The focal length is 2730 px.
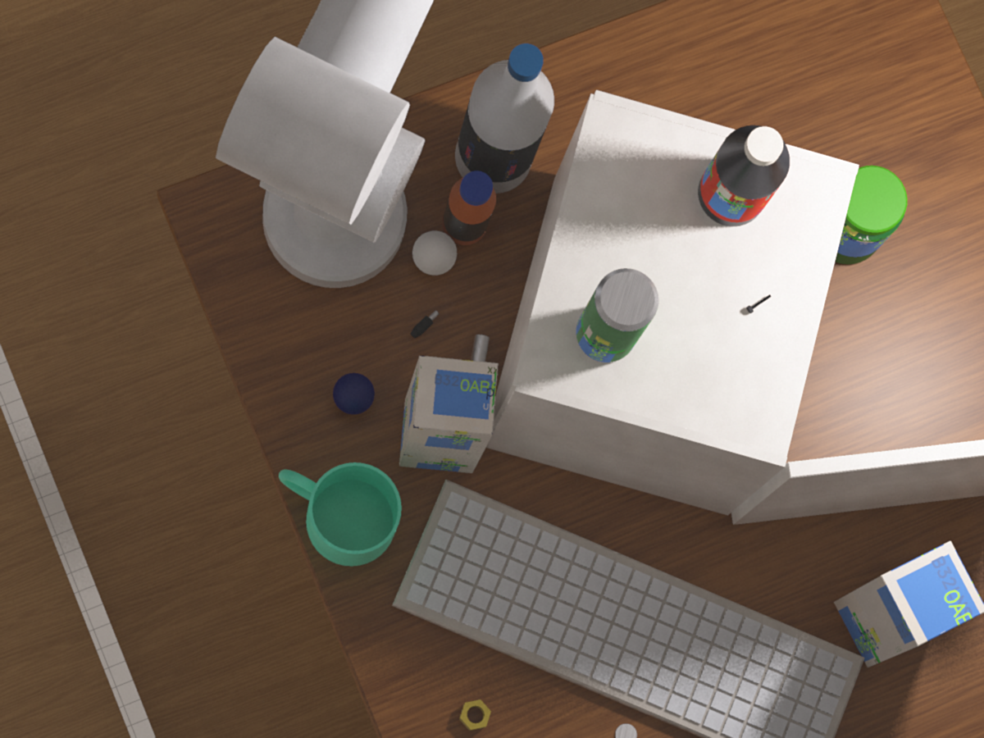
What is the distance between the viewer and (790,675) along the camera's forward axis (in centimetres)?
258.9

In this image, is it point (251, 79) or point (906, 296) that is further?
point (906, 296)

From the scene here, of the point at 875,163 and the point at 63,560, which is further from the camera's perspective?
the point at 875,163

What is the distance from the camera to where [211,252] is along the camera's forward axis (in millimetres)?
2637

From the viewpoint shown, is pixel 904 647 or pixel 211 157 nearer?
pixel 904 647

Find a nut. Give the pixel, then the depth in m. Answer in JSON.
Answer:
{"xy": [484, 710], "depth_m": 2.558}

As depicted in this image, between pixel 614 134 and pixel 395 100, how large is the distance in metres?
0.372

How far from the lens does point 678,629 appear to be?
259.1 cm

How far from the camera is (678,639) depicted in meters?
2.586

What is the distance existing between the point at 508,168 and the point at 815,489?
427 mm

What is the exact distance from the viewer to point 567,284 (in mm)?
2379

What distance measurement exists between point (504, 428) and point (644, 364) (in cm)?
19.7

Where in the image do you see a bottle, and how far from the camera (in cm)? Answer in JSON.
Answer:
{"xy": [506, 119], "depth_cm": 247.3}

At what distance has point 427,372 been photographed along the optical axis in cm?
242.4

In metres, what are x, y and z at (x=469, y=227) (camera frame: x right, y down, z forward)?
(-0.021, -0.134, 2.596)

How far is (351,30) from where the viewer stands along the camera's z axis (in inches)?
83.54

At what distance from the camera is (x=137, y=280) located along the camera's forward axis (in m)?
3.454

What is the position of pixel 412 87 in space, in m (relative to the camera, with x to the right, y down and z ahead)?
(-0.104, -0.365, 3.540)

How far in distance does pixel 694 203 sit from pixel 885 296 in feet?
1.193
